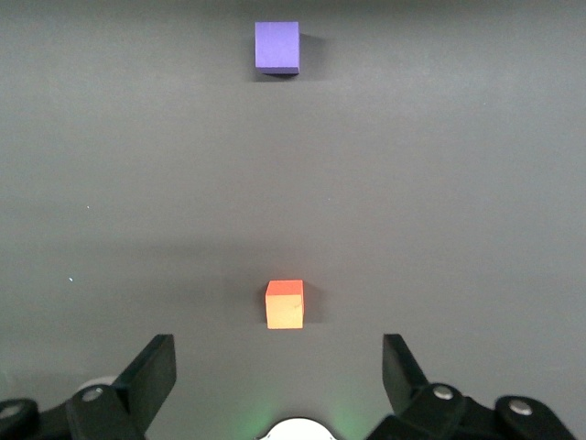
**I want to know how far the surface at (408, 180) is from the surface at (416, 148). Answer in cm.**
About 5.3 cm

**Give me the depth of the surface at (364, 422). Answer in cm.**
About 70.4 cm

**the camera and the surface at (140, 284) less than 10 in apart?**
No

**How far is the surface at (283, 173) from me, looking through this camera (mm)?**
About 594 mm

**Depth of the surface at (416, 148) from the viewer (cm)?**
About 57.4 cm

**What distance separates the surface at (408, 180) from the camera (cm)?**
About 58.7 cm

